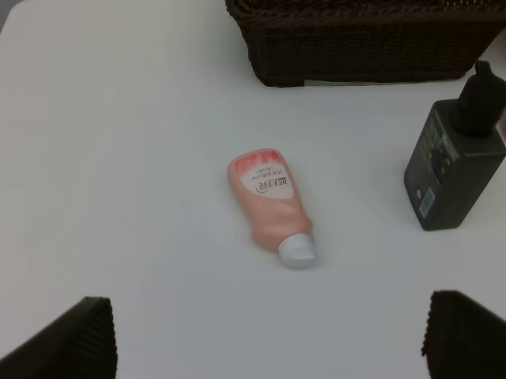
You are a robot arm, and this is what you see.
The pink tube has a width of 4.8 cm.
The distance from the camera to the pump bottle is 35.3 cm.
